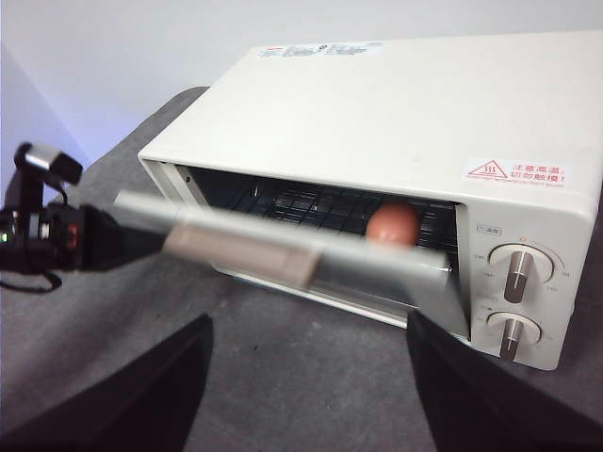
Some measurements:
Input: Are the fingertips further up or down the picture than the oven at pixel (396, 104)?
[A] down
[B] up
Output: A
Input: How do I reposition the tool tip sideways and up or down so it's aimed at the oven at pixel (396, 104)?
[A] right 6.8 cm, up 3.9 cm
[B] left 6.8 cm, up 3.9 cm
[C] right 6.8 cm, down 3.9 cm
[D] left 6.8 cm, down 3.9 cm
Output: A
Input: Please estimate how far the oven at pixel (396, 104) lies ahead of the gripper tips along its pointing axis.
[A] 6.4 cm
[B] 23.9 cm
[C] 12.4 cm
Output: B
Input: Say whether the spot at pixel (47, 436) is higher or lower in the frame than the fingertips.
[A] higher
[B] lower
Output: B
